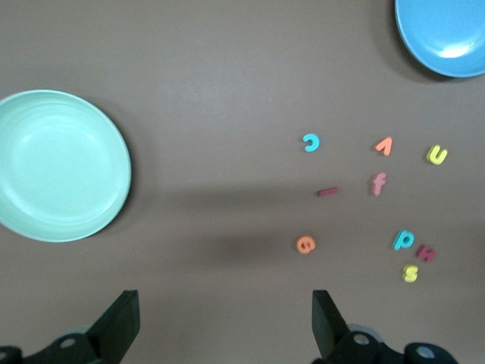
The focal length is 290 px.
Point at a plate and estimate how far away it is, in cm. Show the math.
Position in the image: (66, 166)
Edge pixels: (65, 92), (65, 241)
Apparent size = 241 - 92 = 149 px
Actual size ≈ 19.4 cm
Depth = focal length · actual size / apparent size = 290 · 19.4 / 149 = 37.8 cm
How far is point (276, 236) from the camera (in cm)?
43.9
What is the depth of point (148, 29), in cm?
38.3
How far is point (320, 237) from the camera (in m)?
0.444
